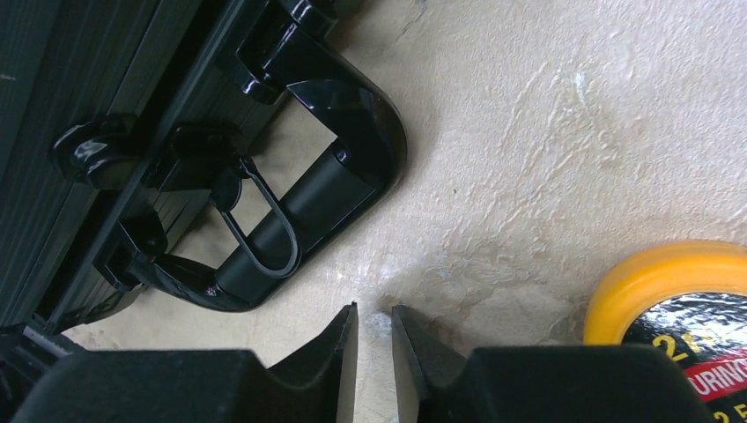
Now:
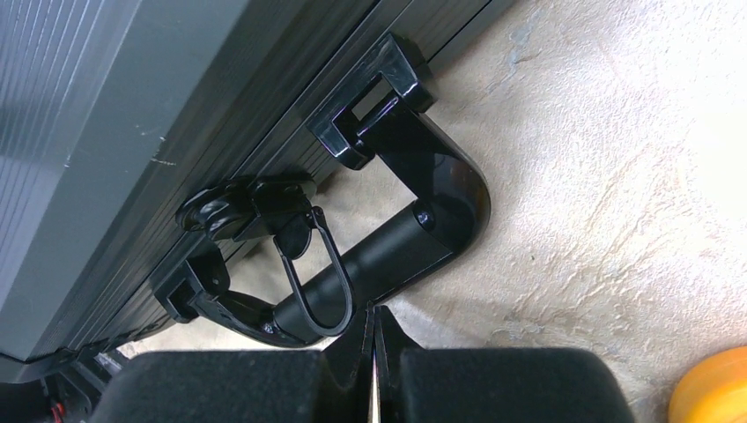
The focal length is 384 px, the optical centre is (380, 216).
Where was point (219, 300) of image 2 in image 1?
[158, 262]
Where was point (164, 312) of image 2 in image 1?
[110, 287]
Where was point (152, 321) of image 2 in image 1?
[101, 299]
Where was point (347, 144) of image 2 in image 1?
[254, 78]
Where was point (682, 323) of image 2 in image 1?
[592, 237]
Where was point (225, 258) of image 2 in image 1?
[166, 226]
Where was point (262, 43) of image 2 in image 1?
out of view
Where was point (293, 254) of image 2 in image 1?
[227, 205]
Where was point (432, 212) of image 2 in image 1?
[349, 148]
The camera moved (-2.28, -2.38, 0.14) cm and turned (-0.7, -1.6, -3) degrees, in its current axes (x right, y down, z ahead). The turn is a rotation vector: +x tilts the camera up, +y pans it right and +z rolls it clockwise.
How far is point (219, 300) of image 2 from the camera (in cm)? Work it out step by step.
In image 1: (158, 262)
Lens distortion: small
Without the rotation = (158, 262) rotated by (0.7, 1.6, 3) degrees = (170, 245)
Shift in y = 245 - 300 = -55 px
Pixels from centre = 245 - 216 = 29 px
Depth = (focal length × move down - pixels from centre × move ahead) / shift = (384 × (-2.38) - 29 × 0.14) / (-55) = (-913.92 - 4.06) / (-55) = -917.98 / (-55) = 16.7 cm
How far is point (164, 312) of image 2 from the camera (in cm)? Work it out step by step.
In image 1: (110, 287)
Lens distortion: small
Without the rotation = (110, 287) rotated by (0.7, 1.6, 3) degrees = (123, 267)
Shift in y = 267 - 312 = -45 px
Pixels from centre = 267 - 216 = 51 px
Depth = (focal length × move down - pixels from centre × move ahead) / shift = (384 × (-2.38) - 51 × 0.14) / (-45) = (-913.92 - 7.14) / (-45) = -921.06 / (-45) = 20.5 cm
